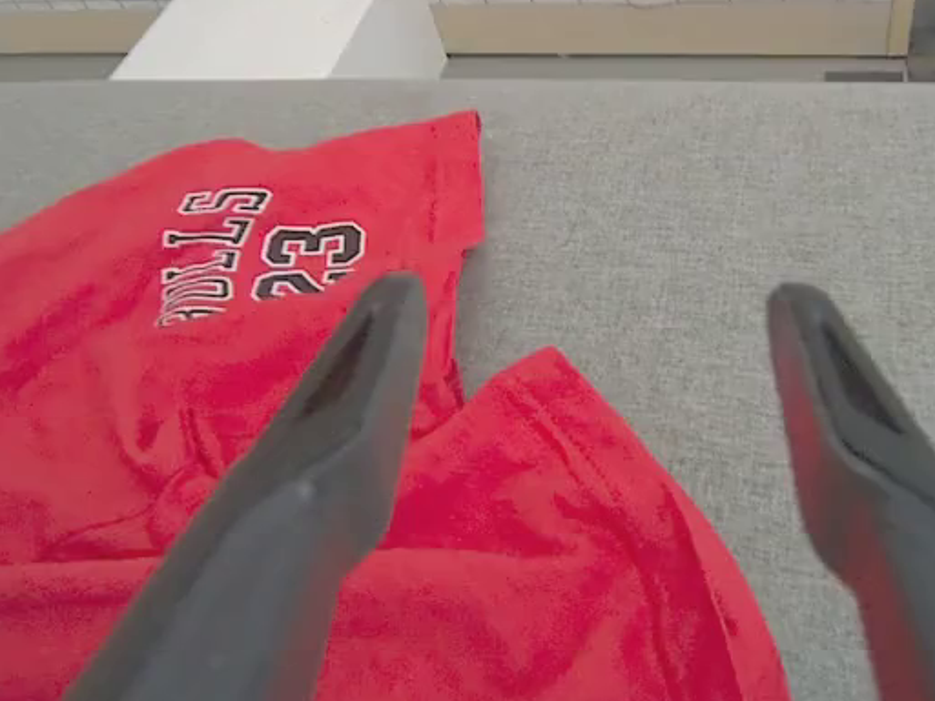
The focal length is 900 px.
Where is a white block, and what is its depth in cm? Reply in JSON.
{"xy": [294, 11], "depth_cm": 81.5}
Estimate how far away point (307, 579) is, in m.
0.073
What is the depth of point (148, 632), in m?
0.064
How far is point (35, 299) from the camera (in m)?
0.271
